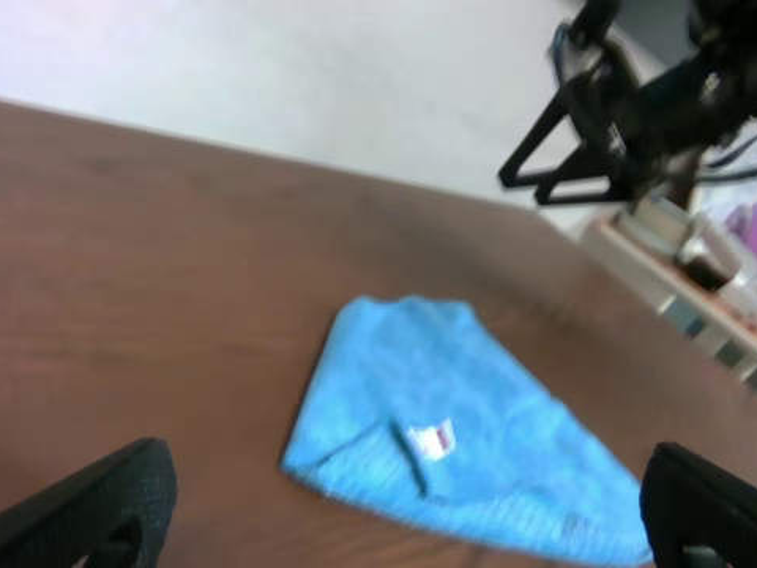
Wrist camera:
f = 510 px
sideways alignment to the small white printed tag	right 2.1 cm
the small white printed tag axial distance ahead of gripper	20.1 cm
